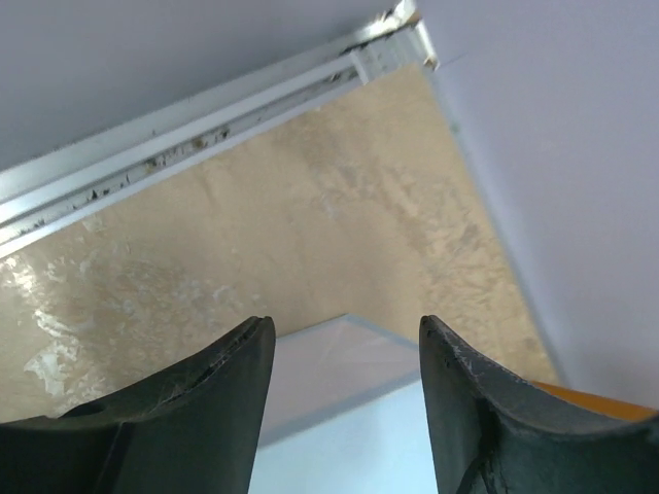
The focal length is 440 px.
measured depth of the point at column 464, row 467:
81 millimeters.
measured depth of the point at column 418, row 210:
351 millimeters.
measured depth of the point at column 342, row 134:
323 millimeters.
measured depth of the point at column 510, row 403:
75 millimeters.
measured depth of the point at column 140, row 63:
276 millimeters.
